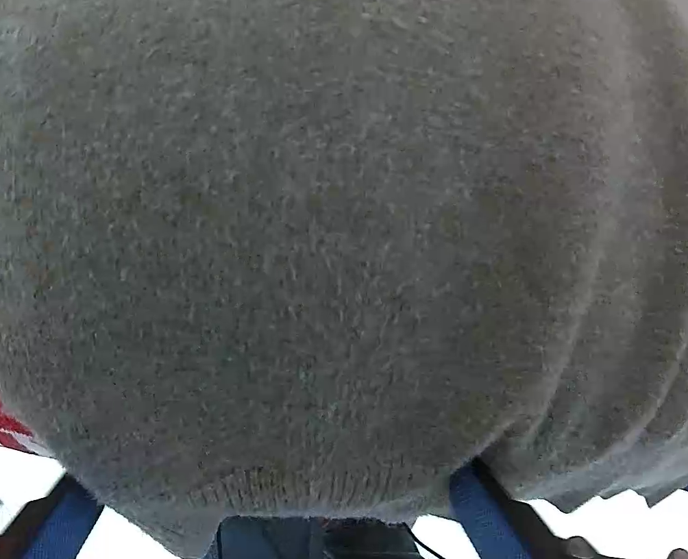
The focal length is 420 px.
further back: the point at (139, 551) or the grey knit garment at (308, 177):
The point at (139, 551)
measured depth of the point at (478, 360):
7.5 cm
distance the point at (426, 364) to the point at (35, 346):
6.8 cm
range to the point at (243, 334):
6.4 cm
the point at (137, 349) range from camera:
6.1 cm
camera-to-point at (35, 346) distance:
5.6 cm
true distance the point at (139, 551) to the grey knit garment at (308, 177):
67.2 cm
